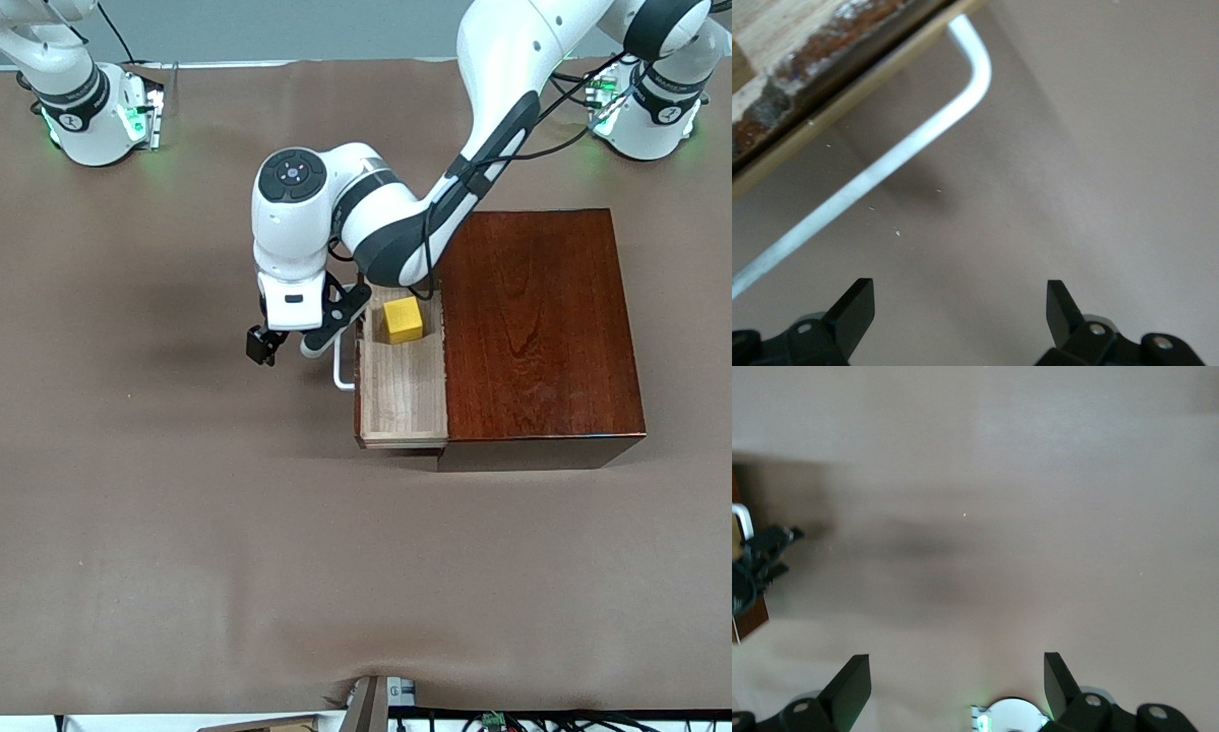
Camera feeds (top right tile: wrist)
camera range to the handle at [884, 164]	5 inches.
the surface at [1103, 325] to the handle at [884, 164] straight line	4 inches.
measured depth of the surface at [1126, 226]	12 inches.
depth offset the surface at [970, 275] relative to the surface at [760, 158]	7 inches.
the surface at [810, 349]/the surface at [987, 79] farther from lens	The surface at [987, 79].
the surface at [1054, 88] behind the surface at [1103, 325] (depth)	7 inches.
